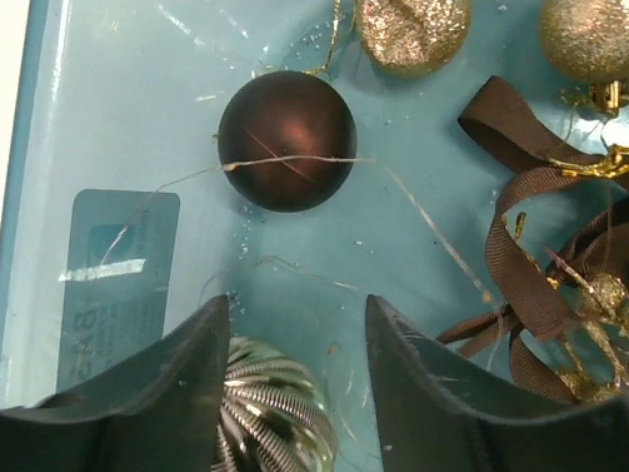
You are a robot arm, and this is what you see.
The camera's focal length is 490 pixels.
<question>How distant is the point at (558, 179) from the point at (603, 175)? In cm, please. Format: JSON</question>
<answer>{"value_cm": 1.3}</answer>
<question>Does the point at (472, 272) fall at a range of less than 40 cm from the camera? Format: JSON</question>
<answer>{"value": true}</answer>
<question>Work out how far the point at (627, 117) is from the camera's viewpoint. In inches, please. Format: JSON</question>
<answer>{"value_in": 6.6}</answer>
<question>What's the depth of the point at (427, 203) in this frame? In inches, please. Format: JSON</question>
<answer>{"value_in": 7.2}</answer>
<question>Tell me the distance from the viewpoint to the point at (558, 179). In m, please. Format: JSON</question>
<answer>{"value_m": 0.150}</answer>
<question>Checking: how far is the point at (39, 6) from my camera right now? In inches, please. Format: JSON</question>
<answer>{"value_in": 4.9}</answer>
